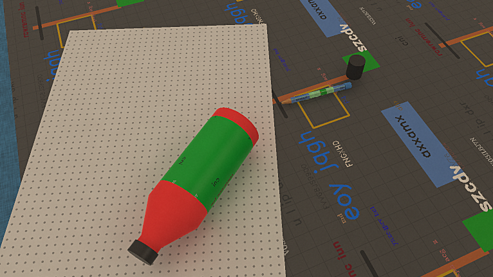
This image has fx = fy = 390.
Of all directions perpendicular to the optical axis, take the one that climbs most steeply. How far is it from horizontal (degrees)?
34
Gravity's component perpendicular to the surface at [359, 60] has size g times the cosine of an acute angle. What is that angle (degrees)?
0
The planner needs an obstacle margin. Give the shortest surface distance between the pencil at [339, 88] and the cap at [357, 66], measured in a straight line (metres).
0.012
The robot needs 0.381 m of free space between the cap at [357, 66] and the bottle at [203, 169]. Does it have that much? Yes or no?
No
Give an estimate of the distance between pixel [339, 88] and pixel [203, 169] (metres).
0.253
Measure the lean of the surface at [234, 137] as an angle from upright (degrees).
56
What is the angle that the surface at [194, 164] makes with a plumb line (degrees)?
89
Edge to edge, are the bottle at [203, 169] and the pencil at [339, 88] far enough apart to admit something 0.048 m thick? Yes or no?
Yes
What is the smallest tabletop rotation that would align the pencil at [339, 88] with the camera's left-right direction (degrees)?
17
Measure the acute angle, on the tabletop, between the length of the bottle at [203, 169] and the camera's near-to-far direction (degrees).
35
